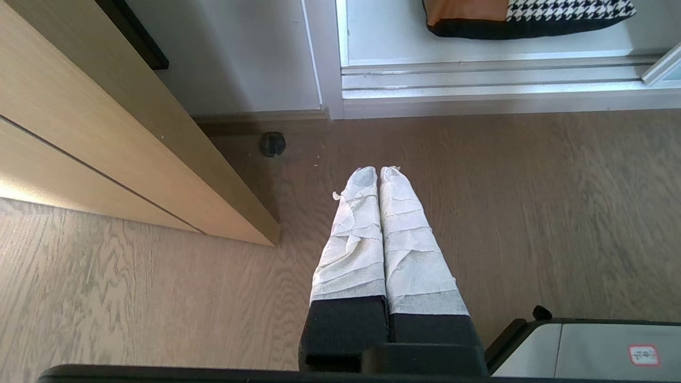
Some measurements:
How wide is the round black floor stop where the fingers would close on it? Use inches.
~2.5 in
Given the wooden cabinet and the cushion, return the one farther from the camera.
The cushion
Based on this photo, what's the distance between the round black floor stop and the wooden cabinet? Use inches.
~20.3 in
